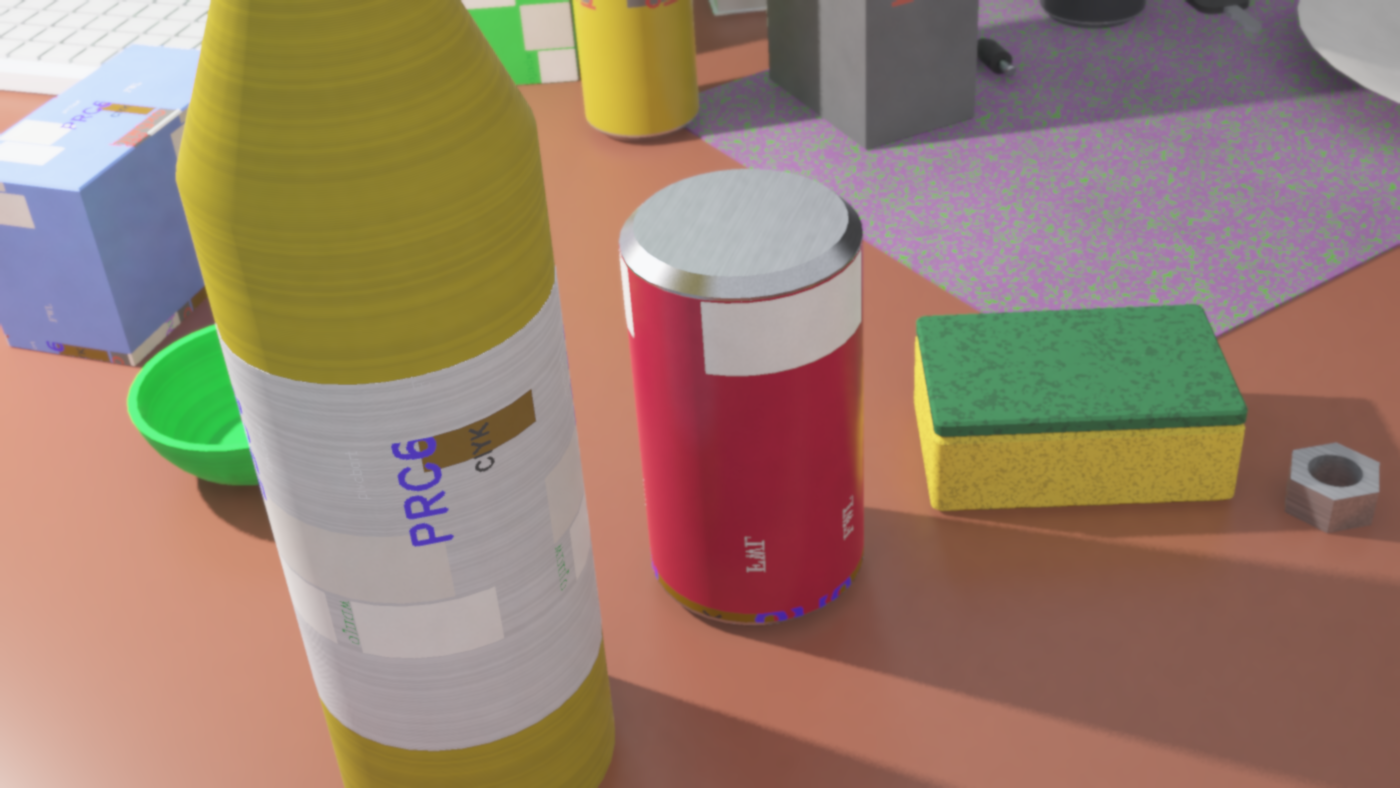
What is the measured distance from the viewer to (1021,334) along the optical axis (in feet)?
1.77

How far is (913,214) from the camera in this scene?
26.67 inches

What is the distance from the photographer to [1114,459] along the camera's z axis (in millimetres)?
509

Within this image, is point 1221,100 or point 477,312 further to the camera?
point 1221,100

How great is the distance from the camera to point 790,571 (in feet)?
1.54

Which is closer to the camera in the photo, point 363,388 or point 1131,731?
point 363,388

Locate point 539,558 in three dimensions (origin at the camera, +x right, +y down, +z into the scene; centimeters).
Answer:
(-3.8, 3.9, 38.2)

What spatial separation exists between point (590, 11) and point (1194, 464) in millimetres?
344

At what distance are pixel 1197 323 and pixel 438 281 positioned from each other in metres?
0.30

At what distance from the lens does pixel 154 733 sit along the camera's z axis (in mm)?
465

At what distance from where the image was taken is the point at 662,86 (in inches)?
28.72

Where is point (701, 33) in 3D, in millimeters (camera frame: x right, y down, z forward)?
(1, -187, 846)

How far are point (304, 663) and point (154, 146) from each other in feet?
0.76

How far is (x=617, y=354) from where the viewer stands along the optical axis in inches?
23.95

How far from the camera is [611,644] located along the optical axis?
484 millimetres

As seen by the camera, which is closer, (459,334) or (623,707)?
(459,334)

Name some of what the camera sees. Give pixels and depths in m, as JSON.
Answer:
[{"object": "sponge", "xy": [1076, 408], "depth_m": 0.504}, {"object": "nut", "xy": [1332, 487], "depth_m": 0.501}]

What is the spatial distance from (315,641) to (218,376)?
0.21 meters
